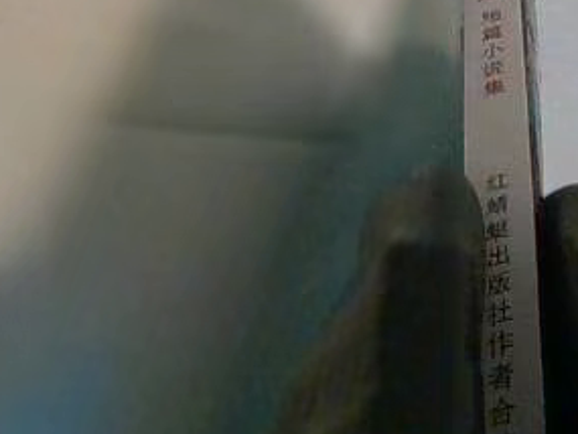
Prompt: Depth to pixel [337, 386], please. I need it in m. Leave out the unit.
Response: 0.07

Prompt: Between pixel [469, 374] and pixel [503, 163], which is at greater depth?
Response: pixel [503, 163]

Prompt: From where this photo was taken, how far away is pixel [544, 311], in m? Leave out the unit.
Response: 0.08

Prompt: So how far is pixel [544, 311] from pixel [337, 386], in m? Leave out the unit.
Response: 0.02

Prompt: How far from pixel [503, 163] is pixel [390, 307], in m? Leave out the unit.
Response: 0.03

